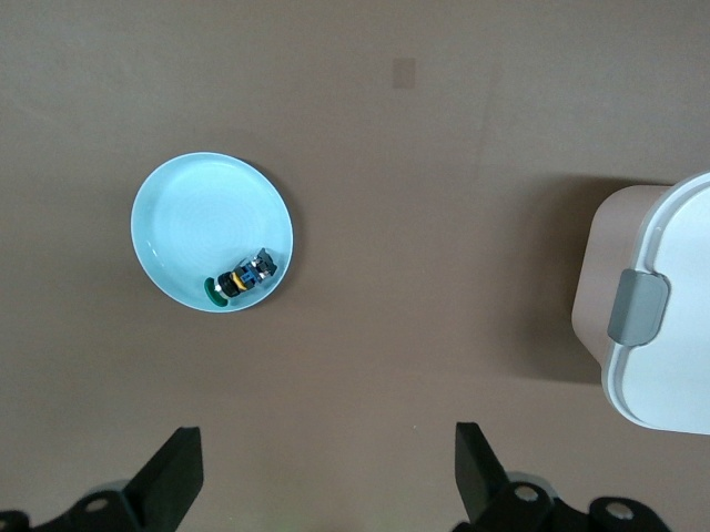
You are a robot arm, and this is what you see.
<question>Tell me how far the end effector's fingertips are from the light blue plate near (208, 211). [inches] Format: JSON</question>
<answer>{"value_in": 15.4}</answer>
